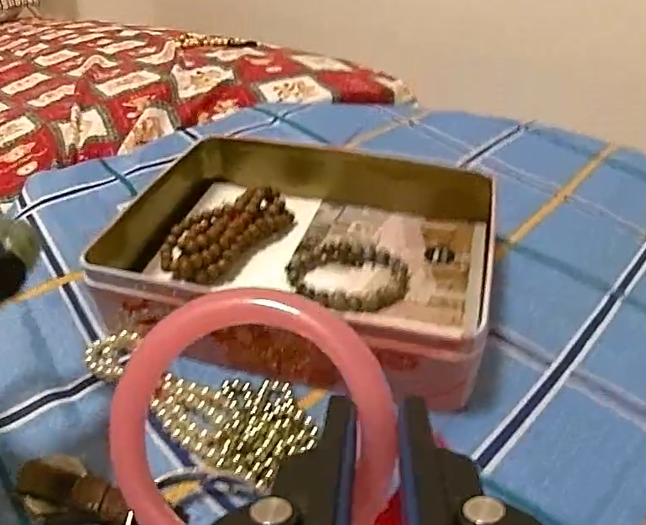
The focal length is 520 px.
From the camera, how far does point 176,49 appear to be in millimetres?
662

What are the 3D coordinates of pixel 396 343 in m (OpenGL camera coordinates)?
(0.029, -0.032, -0.202)

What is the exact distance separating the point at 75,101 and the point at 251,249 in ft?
1.18

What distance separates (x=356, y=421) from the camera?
0.344 ft

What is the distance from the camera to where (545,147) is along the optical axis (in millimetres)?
403

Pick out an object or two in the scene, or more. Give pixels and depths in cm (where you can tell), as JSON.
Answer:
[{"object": "blue checked tablecloth", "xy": [637, 346], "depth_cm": 23.4}, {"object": "tin", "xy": [385, 351]}, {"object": "brown strap", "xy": [66, 490], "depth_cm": 17.3}, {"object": "gold bead chain", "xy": [235, 423]}, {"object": "dark bead bracelet", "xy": [351, 275]}, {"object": "brown bead bracelet", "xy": [226, 233]}]

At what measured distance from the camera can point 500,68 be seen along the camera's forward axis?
130.6 cm

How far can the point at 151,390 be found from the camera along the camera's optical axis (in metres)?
0.13

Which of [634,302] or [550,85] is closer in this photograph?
[634,302]

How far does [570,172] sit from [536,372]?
0.21 m

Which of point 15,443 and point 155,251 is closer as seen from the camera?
point 15,443

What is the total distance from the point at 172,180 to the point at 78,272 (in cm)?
8.1

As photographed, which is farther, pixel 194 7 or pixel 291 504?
pixel 194 7

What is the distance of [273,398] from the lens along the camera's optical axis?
220 millimetres

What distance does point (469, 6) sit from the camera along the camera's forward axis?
1270 millimetres

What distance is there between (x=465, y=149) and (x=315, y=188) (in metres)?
0.14

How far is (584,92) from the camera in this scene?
1.17 metres

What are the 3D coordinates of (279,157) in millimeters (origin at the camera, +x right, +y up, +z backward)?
(-29, 70, -338)
